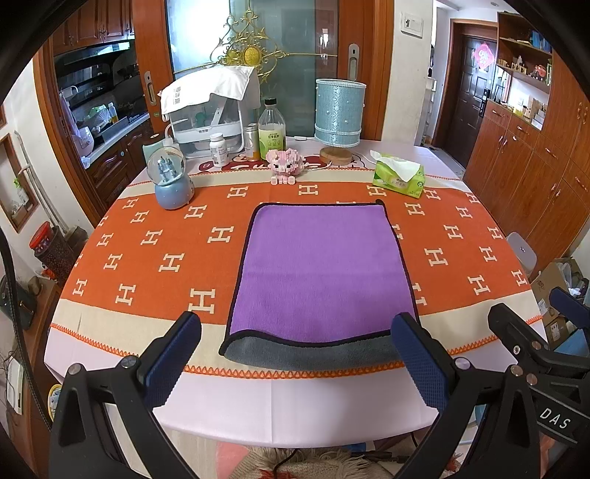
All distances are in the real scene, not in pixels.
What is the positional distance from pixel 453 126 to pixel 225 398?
3.668 m

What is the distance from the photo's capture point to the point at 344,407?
0.236 metres

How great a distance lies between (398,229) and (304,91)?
0.617 meters

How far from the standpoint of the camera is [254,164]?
63.2 centimetres

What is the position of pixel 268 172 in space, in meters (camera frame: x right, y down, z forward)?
(-0.068, -0.213, 0.595)

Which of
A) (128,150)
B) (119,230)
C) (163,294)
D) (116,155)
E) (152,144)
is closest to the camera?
(163,294)

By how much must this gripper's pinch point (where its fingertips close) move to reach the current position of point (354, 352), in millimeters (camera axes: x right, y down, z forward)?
(79, 100, 136)

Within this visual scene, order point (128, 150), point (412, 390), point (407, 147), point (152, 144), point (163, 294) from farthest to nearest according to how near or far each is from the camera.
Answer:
point (128, 150)
point (407, 147)
point (152, 144)
point (163, 294)
point (412, 390)

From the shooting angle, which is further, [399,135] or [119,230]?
[399,135]

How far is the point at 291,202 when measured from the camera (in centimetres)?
50.4

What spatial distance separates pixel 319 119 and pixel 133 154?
1722mm

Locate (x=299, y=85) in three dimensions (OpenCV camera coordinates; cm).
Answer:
(2.3, -59.8, 66.7)

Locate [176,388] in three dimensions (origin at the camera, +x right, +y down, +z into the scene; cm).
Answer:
(-16.5, 19.6, 24.6)

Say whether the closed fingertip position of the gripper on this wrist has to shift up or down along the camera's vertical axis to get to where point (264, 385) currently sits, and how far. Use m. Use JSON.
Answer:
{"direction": "down", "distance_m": 0.145}

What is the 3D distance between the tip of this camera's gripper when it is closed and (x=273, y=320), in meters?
0.201

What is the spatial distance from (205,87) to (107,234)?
491 mm

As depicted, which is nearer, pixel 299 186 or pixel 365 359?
pixel 365 359

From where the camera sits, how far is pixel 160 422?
20.6cm

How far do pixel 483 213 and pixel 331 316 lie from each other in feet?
1.868

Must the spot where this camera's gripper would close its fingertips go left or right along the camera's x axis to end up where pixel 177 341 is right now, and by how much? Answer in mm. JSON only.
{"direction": "left", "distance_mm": 51}

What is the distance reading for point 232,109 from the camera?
22.95 inches

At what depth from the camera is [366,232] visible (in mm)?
429

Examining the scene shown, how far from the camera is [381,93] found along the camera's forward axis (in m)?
0.639

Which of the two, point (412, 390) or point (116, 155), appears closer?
point (412, 390)

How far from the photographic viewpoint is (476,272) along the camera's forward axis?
35.9 cm

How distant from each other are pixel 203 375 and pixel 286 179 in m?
0.465

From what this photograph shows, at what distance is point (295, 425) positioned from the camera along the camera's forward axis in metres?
0.222
